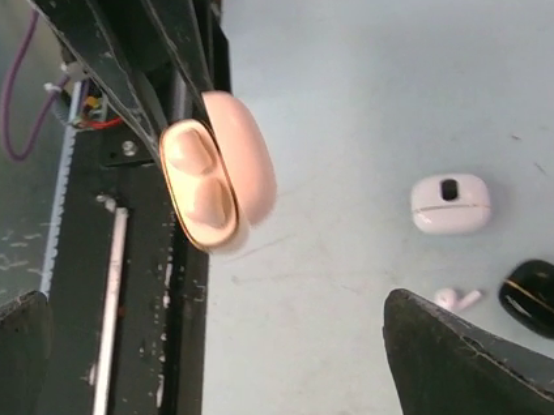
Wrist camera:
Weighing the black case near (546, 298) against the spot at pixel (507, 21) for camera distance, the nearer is the black case near (546, 298).
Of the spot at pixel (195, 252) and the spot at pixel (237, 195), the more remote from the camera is the spot at pixel (195, 252).
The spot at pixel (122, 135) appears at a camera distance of 21.2 inches.
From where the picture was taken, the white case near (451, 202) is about 16.6 inches away.
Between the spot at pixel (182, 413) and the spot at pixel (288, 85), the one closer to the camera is the spot at pixel (182, 413).
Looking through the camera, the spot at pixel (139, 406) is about 17.0 inches away.
